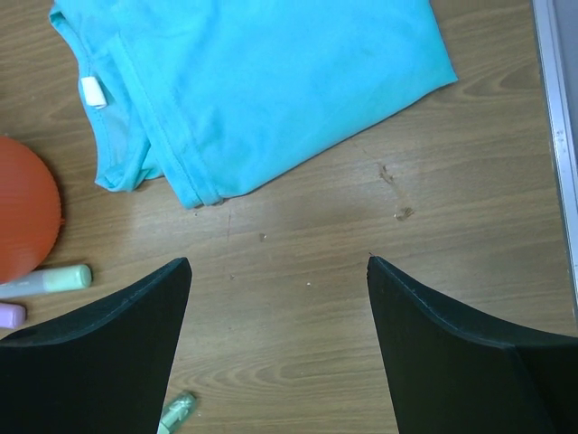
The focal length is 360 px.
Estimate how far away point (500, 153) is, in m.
0.284
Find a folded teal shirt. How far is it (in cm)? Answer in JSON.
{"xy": [262, 81], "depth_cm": 29.7}
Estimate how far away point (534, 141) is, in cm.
28.0
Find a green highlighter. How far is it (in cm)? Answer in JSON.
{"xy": [54, 279], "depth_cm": 34.1}
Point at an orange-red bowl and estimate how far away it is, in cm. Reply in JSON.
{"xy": [23, 217], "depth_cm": 29.3}
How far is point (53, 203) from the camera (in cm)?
33.1
